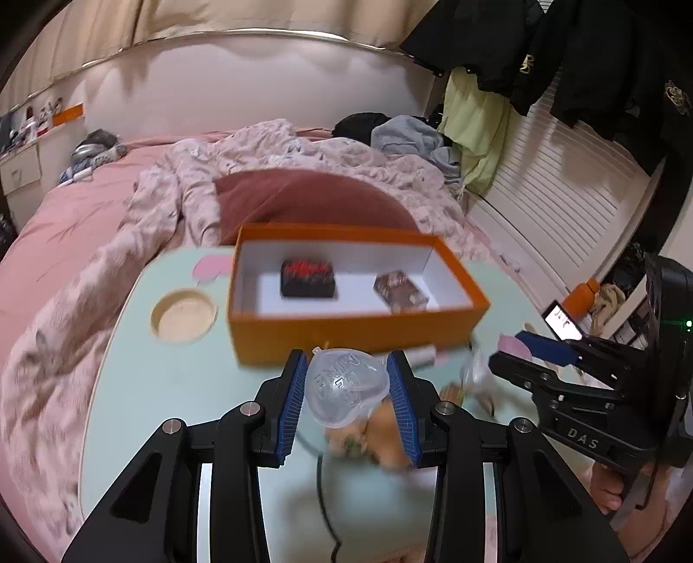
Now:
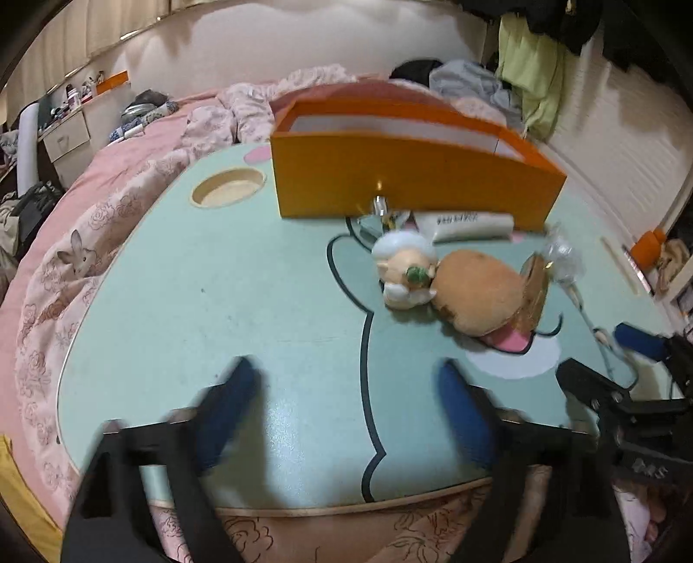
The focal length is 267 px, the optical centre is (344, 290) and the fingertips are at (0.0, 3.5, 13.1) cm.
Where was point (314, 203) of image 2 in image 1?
[268, 356]
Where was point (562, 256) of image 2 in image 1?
[475, 383]
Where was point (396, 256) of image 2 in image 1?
[338, 429]
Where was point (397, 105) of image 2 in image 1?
[339, 228]
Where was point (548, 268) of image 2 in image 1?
[462, 393]
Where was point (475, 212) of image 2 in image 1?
[403, 352]
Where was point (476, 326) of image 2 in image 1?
[396, 465]
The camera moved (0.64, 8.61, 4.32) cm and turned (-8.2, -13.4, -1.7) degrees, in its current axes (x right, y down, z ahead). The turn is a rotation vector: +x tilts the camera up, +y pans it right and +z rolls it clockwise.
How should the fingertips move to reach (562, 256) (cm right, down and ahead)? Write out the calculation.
In image 1: (475, 383)
Lens distortion: too large to triangulate
Depth ≈ 14.9 cm
Right of the camera ≈ 16.3 cm
Down from the camera ≈ -2.5 cm
From the fingertips = (right, down, depth) - fingertips = (16.3, -2.5, 14.9) - (0.0, 3.5, 13.1) = (16.3, -6.0, 1.8) cm
If I closed now, would that point be between the fingertips? no
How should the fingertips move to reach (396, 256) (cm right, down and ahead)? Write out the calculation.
In image 1: (338, 429)
Lens distortion: too large to triangulate
Depth ≈ 13.0 cm
Right of the camera = (x - centre x) * depth / focal length = (396 - 344) * 13.0 / 267 = 2.5 cm
Down from the camera = (y - centre y) * depth / focal length = (256 - 290) * 13.0 / 267 = -1.7 cm
From the fingertips = (right, down, depth) - fingertips = (2.5, -1.7, 13.0) - (0.0, 3.5, 13.1) = (2.5, -5.2, -0.1) cm
If I closed now, would that point be between the fingertips? no
